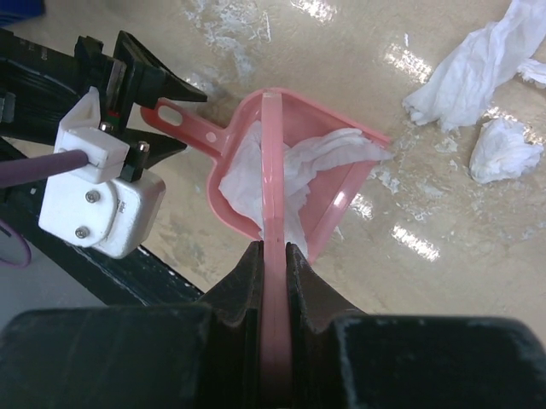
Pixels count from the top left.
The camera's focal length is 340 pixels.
* **3D distance between the surface at x=84, y=149 and the surface at x=414, y=92:** 0.228 m
* **front-most of the surface at x=350, y=125, the surface at x=84, y=149:** The surface at x=84, y=149
* **depth at the surface at x=457, y=116:** 0.232 m
* **the surface at x=229, y=40 depth from viewpoint:** 0.301 m
* **foreground pick, the surface at x=322, y=314 vs the surface at x=92, y=152:** The surface at x=322, y=314
* **the surface at x=414, y=92 depth from viewpoint:** 0.256 m
* **the surface at x=229, y=40 to the surface at x=322, y=314 straight line:** 0.292 m
